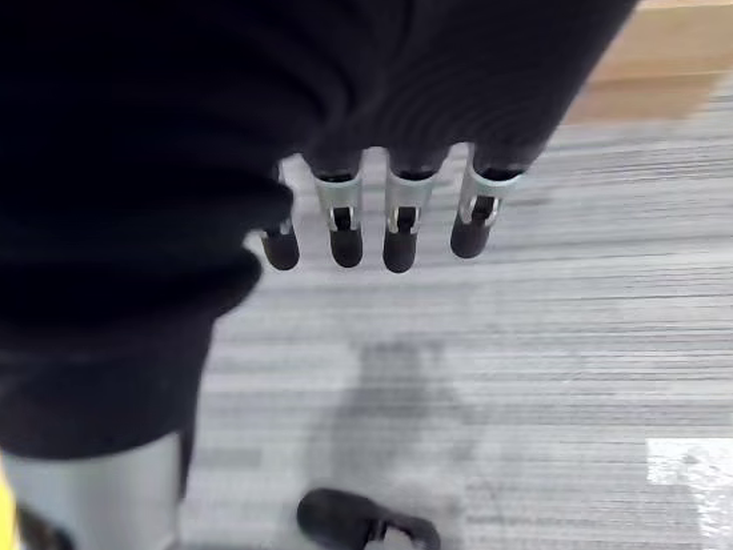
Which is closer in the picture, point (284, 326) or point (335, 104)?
point (335, 104)

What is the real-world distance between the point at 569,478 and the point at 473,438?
12.4cm

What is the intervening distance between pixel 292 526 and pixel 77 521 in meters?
0.559

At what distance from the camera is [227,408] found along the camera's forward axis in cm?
60.1

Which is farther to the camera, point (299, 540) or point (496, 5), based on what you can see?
point (299, 540)

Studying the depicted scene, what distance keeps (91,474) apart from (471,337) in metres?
0.566

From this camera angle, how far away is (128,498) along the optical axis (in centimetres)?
6.9

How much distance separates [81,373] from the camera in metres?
0.050

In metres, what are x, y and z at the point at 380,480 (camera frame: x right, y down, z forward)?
(0.019, 0.276, 0.549)

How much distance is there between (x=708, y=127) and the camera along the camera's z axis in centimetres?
64.4

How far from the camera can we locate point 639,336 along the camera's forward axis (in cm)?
57.1

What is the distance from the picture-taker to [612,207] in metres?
0.626

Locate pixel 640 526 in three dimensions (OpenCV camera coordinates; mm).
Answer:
(333, 307, 508)

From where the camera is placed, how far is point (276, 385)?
60.3 centimetres

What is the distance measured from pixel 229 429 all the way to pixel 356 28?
0.618 m

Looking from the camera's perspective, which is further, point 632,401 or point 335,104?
point 632,401

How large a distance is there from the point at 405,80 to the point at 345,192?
8.5 cm

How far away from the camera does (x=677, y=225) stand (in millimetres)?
607

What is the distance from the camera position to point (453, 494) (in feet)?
1.760

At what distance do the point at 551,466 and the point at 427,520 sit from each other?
0.569 ft

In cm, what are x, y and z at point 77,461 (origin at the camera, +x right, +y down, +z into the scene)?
(-4.4, 2.9, 6.1)
